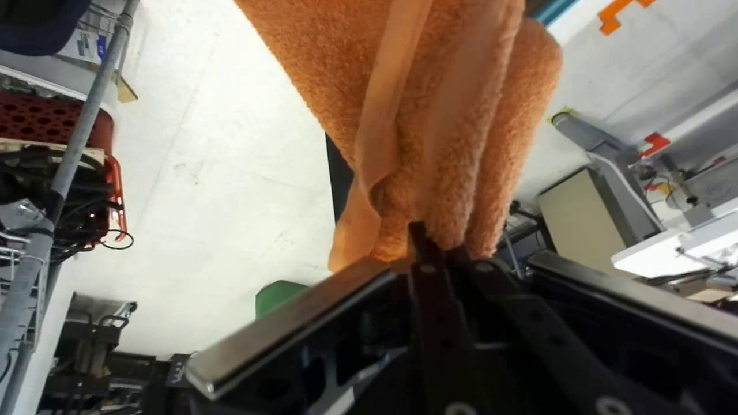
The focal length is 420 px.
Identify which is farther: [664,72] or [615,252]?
[615,252]

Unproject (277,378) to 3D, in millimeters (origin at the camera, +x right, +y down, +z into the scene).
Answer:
(-19, 36, 89)

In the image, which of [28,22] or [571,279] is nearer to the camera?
[571,279]

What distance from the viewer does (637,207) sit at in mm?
1626

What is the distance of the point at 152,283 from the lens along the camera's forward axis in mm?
2144

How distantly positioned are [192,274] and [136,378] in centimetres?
105.7

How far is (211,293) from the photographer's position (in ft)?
7.45

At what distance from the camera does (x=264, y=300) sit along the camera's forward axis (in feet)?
7.30

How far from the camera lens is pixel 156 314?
2456mm

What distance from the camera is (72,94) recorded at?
90.9 centimetres

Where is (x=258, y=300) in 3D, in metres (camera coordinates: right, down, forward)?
(-0.594, 0.504, 2.296)

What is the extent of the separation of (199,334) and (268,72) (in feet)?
6.89

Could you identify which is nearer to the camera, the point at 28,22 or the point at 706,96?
the point at 28,22

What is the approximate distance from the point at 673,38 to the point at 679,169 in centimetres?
65.2

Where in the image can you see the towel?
[450,115]

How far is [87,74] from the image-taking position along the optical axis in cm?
96.7

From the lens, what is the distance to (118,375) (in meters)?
2.55

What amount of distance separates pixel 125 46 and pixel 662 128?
5.857ft
